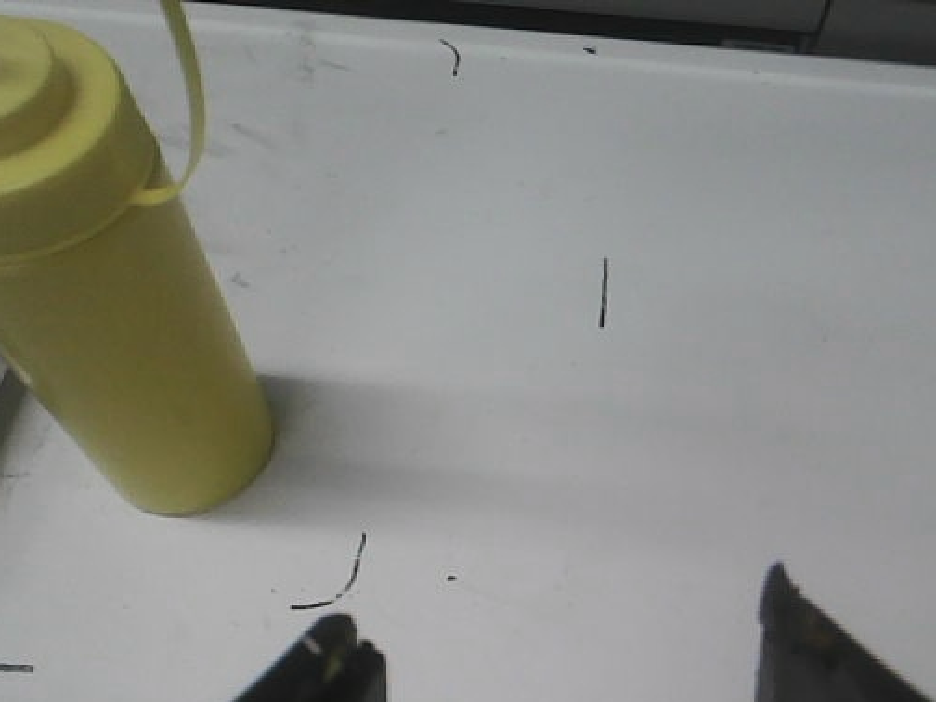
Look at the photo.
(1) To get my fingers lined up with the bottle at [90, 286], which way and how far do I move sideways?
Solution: 12 cm to the left.
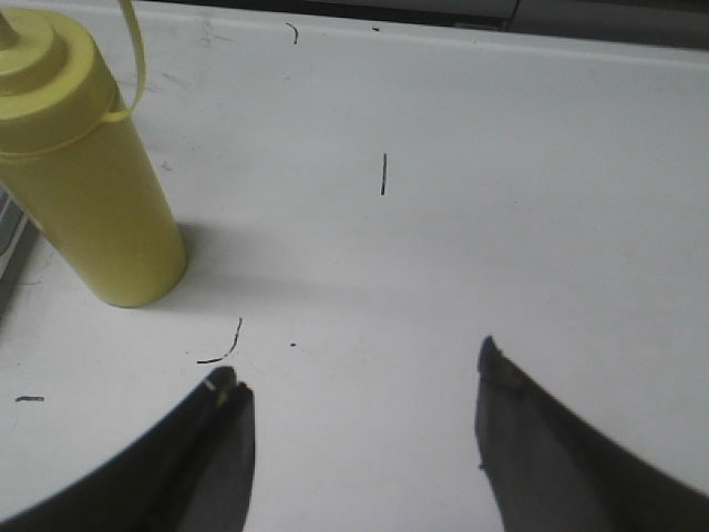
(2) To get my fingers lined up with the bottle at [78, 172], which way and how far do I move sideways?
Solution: 12 cm to the left.
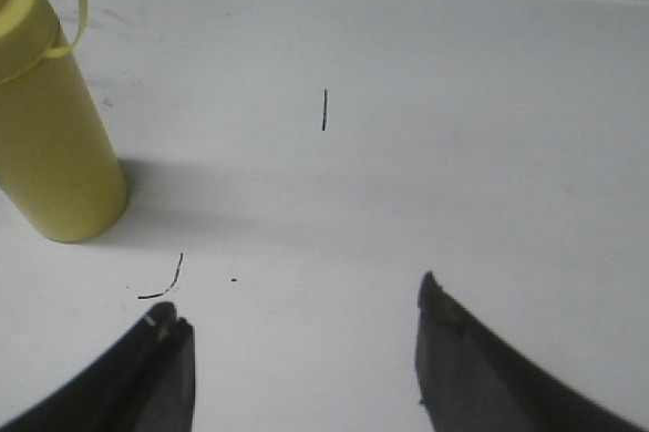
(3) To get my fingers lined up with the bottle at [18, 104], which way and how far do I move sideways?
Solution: 12 cm to the left.
